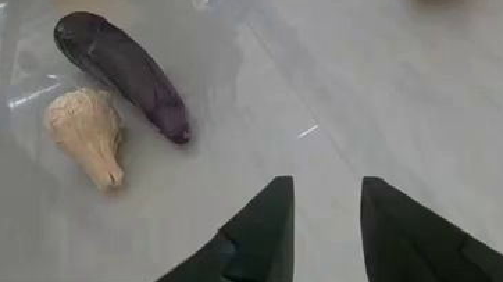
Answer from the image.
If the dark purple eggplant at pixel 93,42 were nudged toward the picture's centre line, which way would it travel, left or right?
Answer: right
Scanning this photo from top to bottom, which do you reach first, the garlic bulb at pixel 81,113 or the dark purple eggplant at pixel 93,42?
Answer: the dark purple eggplant
